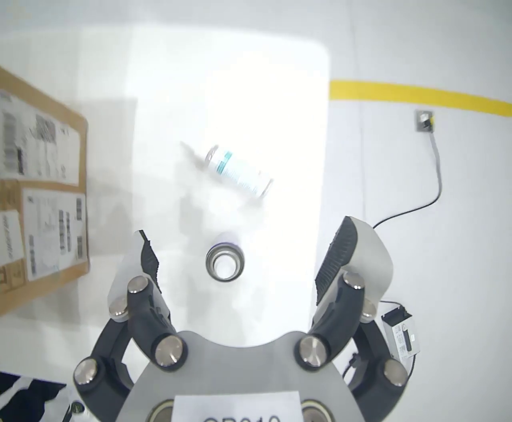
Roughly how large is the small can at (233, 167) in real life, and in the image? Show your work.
Physical span ≈ 9.3 cm
Edges: (208, 152), (268, 189)
Span in the image = √((268 - 208)² + (189 - 152)²) = 70 px
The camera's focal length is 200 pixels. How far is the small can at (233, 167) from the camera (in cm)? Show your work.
Distance = focal length · physical span / span in the image = 200 · 9.3 / 70 = 26.6 cm
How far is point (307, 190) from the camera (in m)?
0.311
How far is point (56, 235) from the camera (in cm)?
23.3
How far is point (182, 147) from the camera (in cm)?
29.0
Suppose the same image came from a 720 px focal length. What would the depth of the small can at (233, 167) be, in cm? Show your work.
Distance = focal length · physical span / span in the image = 720 · 9.3 / 70 = 95.7 cm
